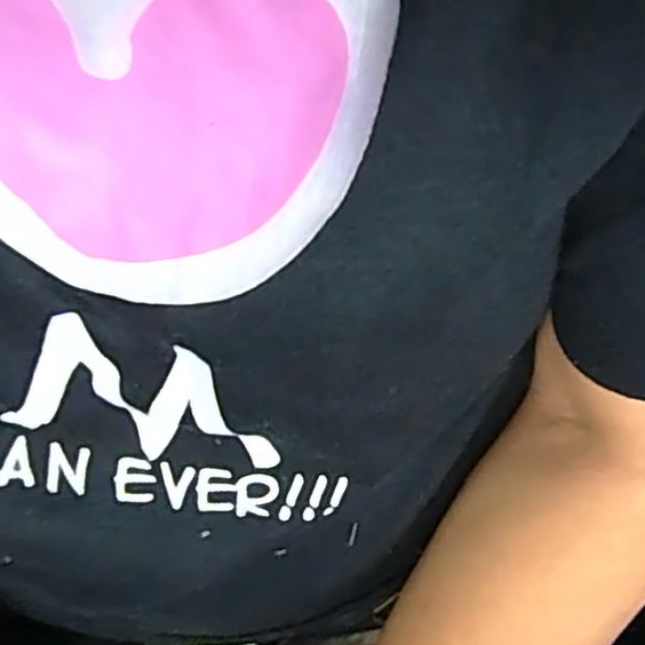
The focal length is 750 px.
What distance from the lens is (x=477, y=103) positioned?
13.4 centimetres

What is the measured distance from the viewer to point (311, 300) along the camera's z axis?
0.159 meters

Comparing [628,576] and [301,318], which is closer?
[301,318]

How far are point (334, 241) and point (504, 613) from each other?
153 millimetres

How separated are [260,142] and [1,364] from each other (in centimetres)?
10.8

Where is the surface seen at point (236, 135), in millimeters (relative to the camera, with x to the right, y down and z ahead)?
(-16, -38, 157)

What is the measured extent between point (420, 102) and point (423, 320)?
5.1 cm

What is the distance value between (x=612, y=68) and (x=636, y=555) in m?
0.164

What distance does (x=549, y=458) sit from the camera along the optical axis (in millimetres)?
239

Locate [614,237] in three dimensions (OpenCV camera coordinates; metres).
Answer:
(0.070, -0.021, 0.170)

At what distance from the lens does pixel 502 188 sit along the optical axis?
0.470 feet

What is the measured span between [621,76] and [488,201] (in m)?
0.034

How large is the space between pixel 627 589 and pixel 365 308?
14.6 cm

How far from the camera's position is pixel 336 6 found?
13.6cm

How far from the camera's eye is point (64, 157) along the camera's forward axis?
0.178 m

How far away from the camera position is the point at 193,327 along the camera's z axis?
0.612 feet

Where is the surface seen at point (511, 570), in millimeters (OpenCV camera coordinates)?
(63, 82, 237)

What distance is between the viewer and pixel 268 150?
15.7 cm

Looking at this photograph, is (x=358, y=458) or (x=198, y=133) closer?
(x=198, y=133)

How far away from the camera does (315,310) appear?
16.1cm

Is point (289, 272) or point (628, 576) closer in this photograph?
point (289, 272)
